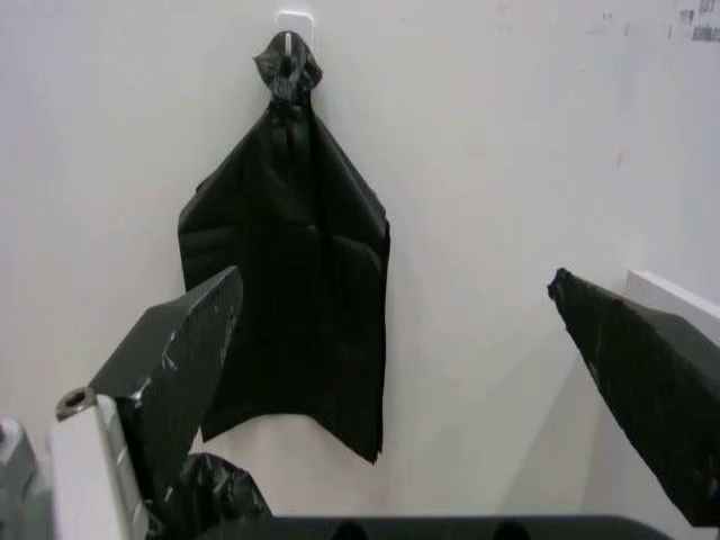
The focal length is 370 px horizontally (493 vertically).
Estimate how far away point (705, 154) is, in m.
0.50
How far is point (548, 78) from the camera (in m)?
0.48
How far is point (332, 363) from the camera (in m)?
0.54
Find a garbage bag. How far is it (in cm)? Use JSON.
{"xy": [286, 210], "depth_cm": 51.4}
